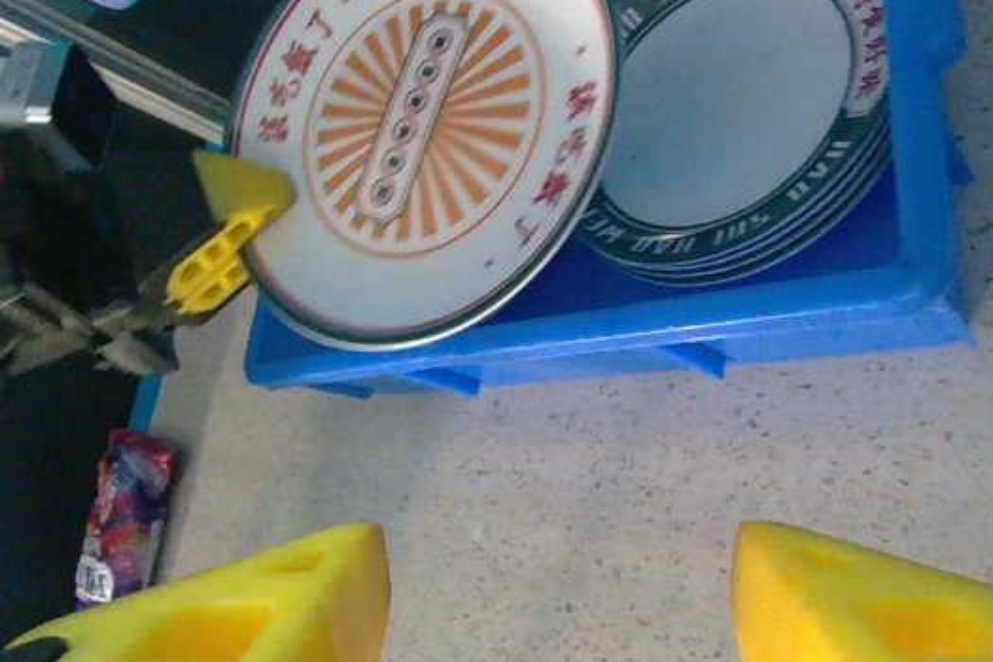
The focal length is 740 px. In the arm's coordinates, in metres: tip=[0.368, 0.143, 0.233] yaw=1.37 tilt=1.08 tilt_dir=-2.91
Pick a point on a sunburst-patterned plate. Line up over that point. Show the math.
Sunburst-patterned plate: pixel (428, 86)
Where the gripper would land: (966, 618)
Error right in the picture ≈ -0.115 m
Error up in the picture ≈ 0.192 m
Picture right, in the arm's axes = (cos(yaw), sin(yaw)) = (cos(1.37), sin(1.37)) = (0.199, 0.980)
Picture up, in the arm's axes = (-sin(yaw), cos(yaw)) = (-0.980, 0.199)
Move = error right × picture right + error up × picture up = -0.115 × (0.199, 0.980) + 0.192 × (-0.980, 0.199) = (-0.211, -0.074) m
Goal = tip + move = (0.368, 0.143) + (-0.211, -0.074) = (0.157, 0.069) m
Length of the move = √((-0.211)² + (-0.074)²) = 0.224 m
Lined up before the move (within 0.02 m)? 0.224 ≥ 0.02, so no
